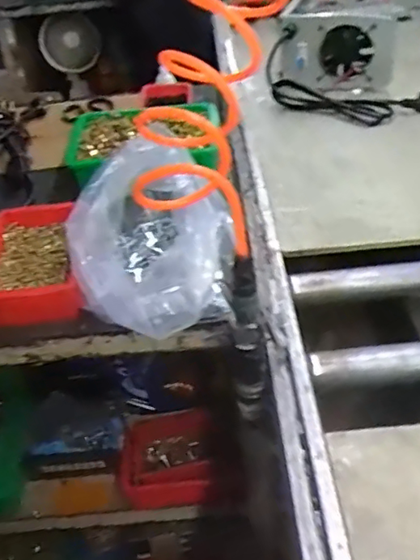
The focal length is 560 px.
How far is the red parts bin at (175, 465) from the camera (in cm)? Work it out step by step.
Edge pixels: (120, 458), (220, 459)
Real span: about 17.1 cm
Span in the image = sqrt((220 - 120)^2 + (459 - 458)^2) = 100 px
Depth = focal length * real span / span in the image = 560 * 17.1 / 100 = 95.8 cm
